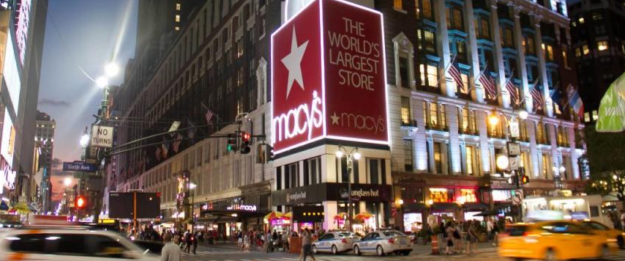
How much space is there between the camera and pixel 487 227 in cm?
4491

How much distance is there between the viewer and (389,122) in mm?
49202

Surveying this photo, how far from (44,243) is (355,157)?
92.1ft

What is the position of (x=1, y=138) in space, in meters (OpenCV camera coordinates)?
(-25.20, 0.62, 40.54)

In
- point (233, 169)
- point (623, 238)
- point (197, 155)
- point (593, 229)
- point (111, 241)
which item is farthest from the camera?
point (197, 155)

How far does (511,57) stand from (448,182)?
72.2ft

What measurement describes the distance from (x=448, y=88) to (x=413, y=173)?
1184 centimetres

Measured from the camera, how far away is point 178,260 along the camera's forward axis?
12.2 m

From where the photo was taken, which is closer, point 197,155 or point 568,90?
point 568,90

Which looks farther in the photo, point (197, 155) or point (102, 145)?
point (197, 155)

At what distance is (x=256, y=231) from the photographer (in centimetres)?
4769

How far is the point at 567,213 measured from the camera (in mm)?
34260

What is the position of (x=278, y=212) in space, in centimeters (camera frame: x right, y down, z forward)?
(-328, 786, 4845)

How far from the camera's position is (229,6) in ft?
231

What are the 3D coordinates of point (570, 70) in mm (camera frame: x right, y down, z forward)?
(36566, -8453, 71975)

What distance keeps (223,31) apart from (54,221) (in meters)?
60.5

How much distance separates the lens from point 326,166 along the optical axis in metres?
43.4

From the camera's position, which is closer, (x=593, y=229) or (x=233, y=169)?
(x=593, y=229)

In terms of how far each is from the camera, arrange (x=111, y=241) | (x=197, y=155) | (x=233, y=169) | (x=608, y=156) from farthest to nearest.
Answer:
1. (x=197, y=155)
2. (x=233, y=169)
3. (x=608, y=156)
4. (x=111, y=241)

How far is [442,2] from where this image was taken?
57535 millimetres

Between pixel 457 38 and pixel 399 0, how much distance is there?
9257 millimetres

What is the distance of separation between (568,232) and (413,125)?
105 ft

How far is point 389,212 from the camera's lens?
1859 inches
